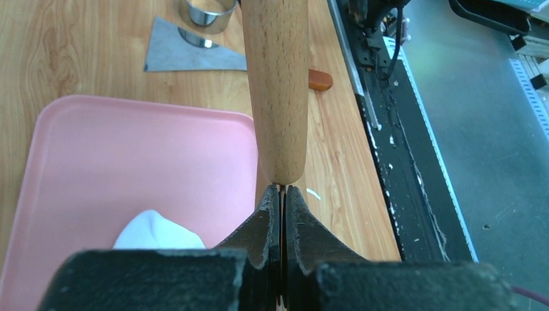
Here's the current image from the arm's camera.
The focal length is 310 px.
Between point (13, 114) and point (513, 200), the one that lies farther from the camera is point (513, 200).
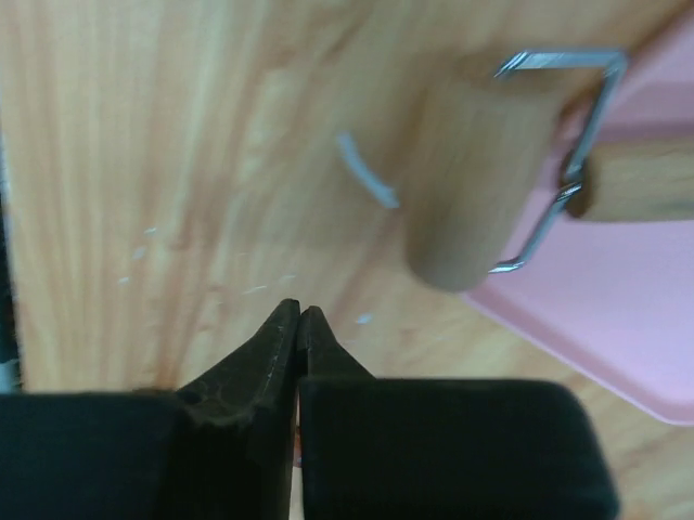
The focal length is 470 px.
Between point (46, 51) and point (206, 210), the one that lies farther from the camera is point (206, 210).
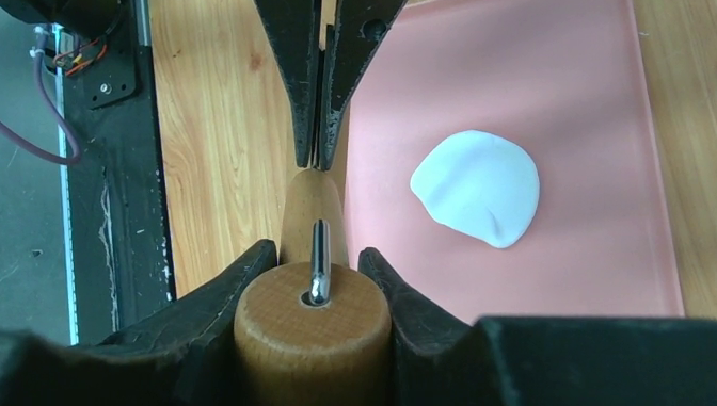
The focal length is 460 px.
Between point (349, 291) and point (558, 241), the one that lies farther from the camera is point (558, 241).
